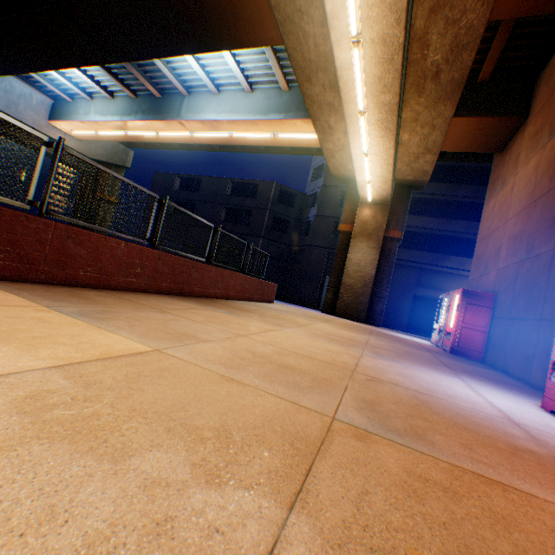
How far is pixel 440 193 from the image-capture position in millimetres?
23516

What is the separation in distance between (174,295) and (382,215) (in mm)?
11248

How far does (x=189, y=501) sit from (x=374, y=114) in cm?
938

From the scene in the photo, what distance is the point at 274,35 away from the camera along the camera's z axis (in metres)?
7.82

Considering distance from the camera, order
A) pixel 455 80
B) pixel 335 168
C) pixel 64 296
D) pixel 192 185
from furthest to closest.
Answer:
pixel 192 185 > pixel 335 168 > pixel 455 80 > pixel 64 296

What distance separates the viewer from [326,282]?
88.4 ft

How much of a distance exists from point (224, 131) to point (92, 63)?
5.53m

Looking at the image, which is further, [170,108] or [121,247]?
[170,108]

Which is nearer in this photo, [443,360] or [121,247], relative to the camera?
[121,247]

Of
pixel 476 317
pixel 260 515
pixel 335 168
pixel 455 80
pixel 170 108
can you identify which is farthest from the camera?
pixel 170 108

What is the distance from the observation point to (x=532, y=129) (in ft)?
26.2

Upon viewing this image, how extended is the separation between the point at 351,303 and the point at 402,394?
11604 millimetres

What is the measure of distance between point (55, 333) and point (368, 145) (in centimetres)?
1008

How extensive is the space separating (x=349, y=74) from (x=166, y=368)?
7.79 m

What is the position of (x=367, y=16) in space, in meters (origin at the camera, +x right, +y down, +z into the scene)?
(1.72, -5.01, 5.33)

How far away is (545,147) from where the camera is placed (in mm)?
6992

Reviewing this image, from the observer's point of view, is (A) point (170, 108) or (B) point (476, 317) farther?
(A) point (170, 108)

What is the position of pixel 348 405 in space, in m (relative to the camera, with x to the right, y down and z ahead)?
(0.52, 0.94, 2.04)

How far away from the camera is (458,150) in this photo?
1095 centimetres

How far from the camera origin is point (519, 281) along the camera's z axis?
6.84 m

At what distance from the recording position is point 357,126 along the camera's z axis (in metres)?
8.61

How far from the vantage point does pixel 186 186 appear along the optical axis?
34031mm

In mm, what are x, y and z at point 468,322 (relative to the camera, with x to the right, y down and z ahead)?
(5749, 1343, 8344)
